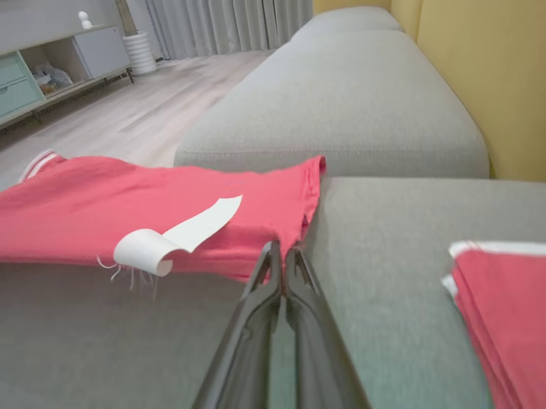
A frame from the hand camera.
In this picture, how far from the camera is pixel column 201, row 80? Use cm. It's roughly 245.4 cm from the lens.
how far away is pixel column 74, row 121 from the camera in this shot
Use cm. 203.6 cm.
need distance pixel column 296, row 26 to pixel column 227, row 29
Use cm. 78.4 cm
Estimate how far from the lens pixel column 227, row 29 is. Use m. I'd say 3.300 m.
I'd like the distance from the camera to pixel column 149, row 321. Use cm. Depth: 17.5 cm.
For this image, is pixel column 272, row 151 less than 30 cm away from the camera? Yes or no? No
